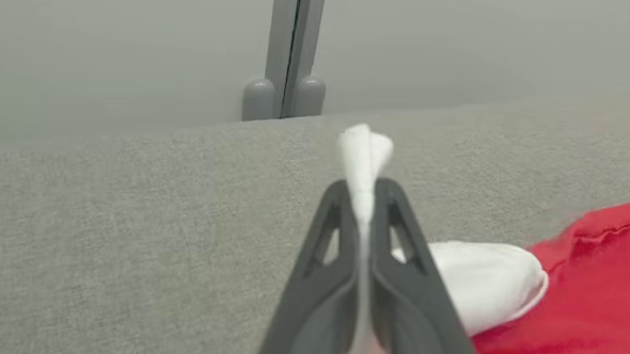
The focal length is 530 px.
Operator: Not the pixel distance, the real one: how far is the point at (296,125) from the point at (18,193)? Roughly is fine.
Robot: 0.17 metres.
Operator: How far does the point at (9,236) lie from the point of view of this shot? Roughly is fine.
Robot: 0.25 metres.
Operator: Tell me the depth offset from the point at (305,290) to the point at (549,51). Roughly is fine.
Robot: 0.71 metres.
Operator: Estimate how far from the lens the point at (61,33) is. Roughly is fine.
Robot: 0.54 metres.
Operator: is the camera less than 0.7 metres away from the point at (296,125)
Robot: Yes.
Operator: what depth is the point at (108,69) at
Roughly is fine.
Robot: 0.58 metres.
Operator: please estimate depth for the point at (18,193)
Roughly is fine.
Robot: 0.28 metres.
